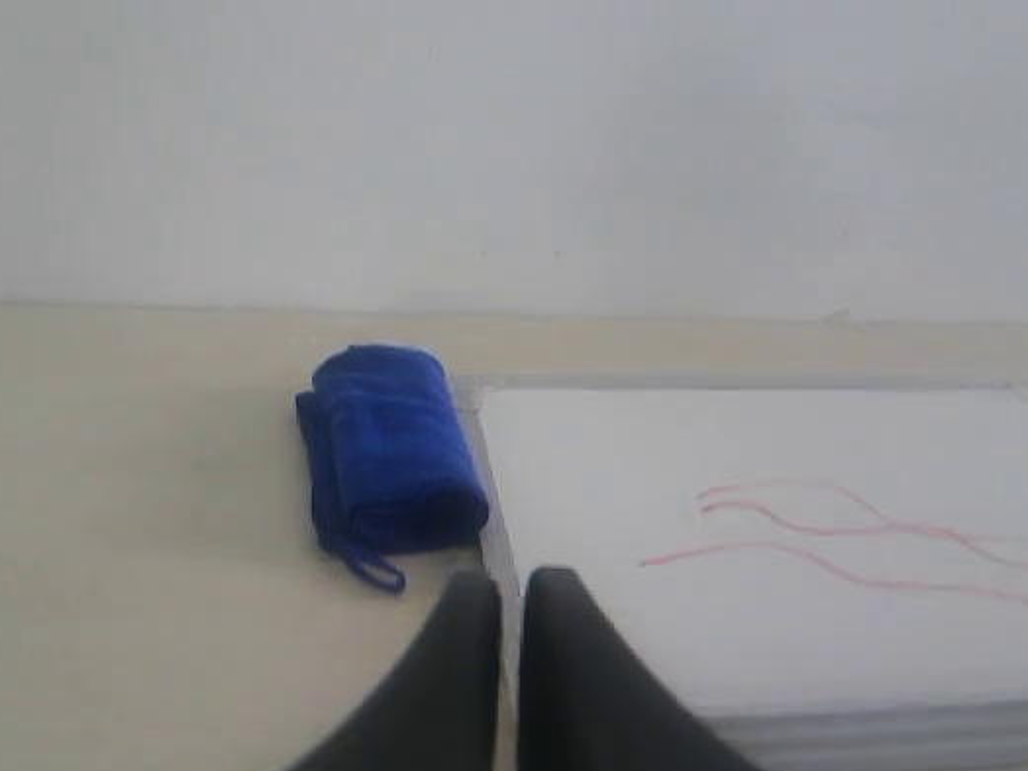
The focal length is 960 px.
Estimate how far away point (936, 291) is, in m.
0.72
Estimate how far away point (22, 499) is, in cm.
46.5
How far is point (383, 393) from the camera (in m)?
0.51
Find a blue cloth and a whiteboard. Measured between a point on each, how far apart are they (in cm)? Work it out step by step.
Blue cloth: at (391, 467), depth ≈ 44.8 cm
Whiteboard: at (817, 550), depth ≈ 47.4 cm
Difference in the image plane ≈ 20.9 cm
Depth difference = 47.4 - 44.8 = 2.6 cm
Straight-line distance = √(difference in the image plane² + depth difference²) = √(20.9² + 2.6²) = 21.1 cm
